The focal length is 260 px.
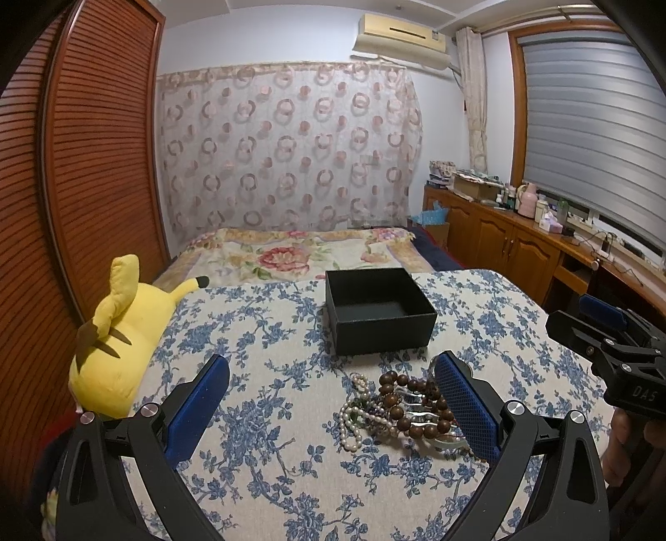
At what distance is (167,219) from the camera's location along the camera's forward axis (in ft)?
6.283

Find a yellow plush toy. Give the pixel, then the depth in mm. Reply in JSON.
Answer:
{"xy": [121, 341], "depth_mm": 420}

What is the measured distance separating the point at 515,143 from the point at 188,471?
2.425 meters

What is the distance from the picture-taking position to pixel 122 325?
1.476 feet

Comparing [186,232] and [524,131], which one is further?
[186,232]

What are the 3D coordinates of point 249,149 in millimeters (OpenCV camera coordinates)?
(-681, -1096, 1817)

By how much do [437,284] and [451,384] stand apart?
418 millimetres

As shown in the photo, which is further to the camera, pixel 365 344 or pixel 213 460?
pixel 365 344

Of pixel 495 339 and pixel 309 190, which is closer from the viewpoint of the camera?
pixel 495 339

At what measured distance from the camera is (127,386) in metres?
0.361

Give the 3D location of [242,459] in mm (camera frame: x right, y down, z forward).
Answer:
(-85, 165, 189)

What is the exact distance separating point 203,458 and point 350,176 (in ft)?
7.276

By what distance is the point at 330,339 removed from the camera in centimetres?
34.3

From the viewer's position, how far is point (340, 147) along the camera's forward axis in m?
1.954

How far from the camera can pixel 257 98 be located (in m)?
1.615

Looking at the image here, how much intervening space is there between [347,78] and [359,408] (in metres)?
2.335

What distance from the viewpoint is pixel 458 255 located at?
1.876 metres

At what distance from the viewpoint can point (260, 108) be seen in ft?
5.462
